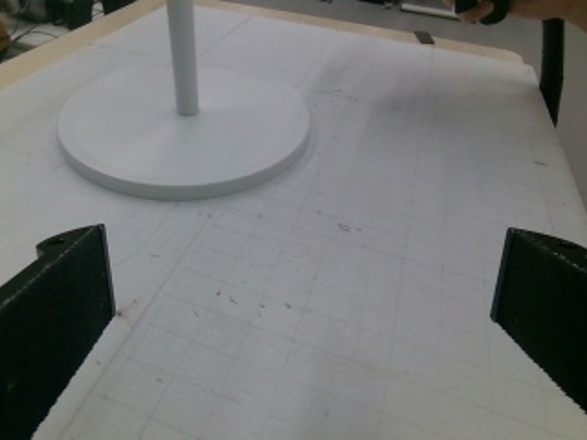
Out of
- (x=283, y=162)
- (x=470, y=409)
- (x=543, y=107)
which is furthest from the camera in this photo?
(x=543, y=107)

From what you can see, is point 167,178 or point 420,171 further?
point 420,171

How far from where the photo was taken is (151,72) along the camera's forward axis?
38.7 cm

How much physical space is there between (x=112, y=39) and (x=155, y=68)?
0.141 m

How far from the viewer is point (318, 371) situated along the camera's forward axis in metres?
0.191

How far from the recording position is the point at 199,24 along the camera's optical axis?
1.766 ft

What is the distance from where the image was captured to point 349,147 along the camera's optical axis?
354mm

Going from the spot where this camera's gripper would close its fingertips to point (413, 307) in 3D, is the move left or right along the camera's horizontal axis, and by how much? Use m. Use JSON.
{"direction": "right", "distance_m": 0.065}

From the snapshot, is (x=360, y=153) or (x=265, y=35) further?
(x=265, y=35)

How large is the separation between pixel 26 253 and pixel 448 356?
241mm

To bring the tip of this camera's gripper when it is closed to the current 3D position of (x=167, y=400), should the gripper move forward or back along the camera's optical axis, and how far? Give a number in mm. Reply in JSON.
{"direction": "forward", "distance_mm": 58}

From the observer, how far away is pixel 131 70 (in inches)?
15.25

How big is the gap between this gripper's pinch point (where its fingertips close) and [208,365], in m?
0.105

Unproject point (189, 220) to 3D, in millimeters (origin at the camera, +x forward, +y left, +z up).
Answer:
(259, 69, -1)

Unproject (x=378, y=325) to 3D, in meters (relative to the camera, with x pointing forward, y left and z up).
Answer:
(0.215, -0.045, -0.056)

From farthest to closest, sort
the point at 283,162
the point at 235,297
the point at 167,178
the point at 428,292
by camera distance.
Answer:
the point at 283,162 → the point at 167,178 → the point at 428,292 → the point at 235,297

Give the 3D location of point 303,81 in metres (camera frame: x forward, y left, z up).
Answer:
(0.432, -0.010, 0.150)

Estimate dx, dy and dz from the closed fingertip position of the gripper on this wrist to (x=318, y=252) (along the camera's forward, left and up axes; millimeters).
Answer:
(139, -14, -14)

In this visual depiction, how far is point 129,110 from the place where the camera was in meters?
0.333

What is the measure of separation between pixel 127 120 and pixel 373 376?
0.271 meters

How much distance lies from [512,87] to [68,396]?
20.79 inches

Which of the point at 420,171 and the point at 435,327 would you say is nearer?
the point at 435,327

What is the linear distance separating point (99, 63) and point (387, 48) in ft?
1.199

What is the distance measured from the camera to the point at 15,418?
6.1 cm

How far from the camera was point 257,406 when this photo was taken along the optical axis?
174 millimetres

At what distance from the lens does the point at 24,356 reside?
0.207 ft

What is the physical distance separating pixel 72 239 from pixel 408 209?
0.247 metres
